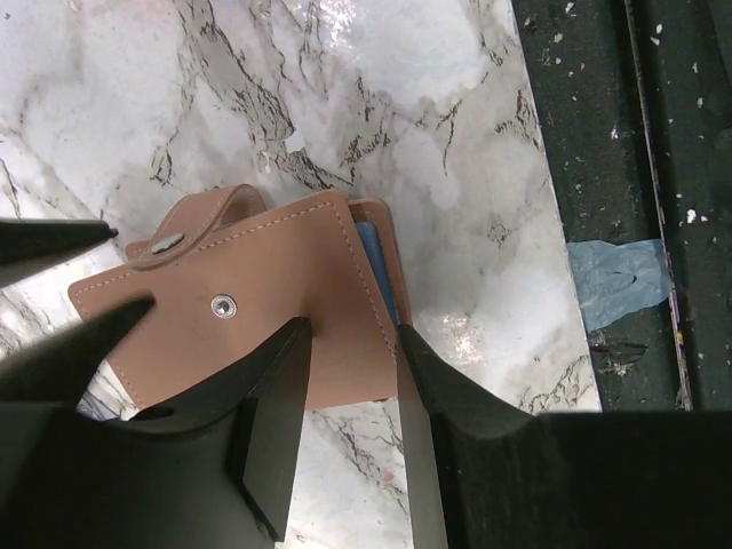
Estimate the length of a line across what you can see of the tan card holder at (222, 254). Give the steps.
Actual size ≈ 11.7 cm
Opposite edges: (69, 294), (406, 299)
Size in pixels = √((406 − 69)² + (299 − 294)²) = 337 px
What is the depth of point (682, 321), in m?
0.150
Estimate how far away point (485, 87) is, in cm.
12.8
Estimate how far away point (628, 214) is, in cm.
15.0
